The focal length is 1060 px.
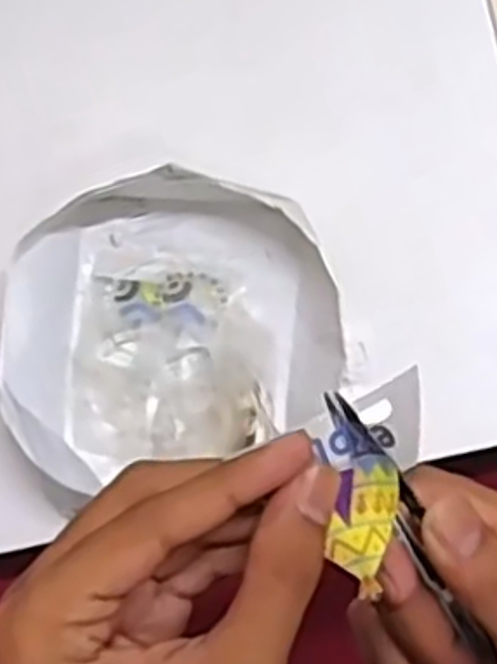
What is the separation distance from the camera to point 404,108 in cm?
61.6

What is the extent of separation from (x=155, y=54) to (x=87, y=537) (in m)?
0.416

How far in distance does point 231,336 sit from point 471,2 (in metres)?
0.245

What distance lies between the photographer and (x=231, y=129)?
0.621m

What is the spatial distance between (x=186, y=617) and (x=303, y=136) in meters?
0.354

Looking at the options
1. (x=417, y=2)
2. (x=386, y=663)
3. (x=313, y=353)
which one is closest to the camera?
(x=386, y=663)

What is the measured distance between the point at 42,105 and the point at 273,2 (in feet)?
0.488

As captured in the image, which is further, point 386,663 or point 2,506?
point 2,506

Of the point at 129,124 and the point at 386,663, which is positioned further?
the point at 129,124

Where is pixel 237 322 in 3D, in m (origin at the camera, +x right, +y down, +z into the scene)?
(-0.006, -0.005, 0.576)

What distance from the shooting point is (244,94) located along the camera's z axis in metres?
0.627

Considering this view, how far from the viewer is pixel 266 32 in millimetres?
636

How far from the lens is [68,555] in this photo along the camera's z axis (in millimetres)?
287

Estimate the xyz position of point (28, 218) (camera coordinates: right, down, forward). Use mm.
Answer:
(-126, -65, 622)

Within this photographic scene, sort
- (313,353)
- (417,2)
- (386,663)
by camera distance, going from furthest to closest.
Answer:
1. (417,2)
2. (313,353)
3. (386,663)

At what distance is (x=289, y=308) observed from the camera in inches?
22.79

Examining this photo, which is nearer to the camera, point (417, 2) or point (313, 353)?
point (313, 353)

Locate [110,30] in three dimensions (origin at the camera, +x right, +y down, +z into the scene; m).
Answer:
(-0.082, -0.178, 0.647)

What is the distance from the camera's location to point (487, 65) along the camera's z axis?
61.8 centimetres

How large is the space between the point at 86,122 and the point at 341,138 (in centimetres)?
15.0

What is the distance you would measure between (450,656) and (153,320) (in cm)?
29.5

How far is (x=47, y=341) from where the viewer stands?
0.568 m

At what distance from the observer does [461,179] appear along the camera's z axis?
603 mm
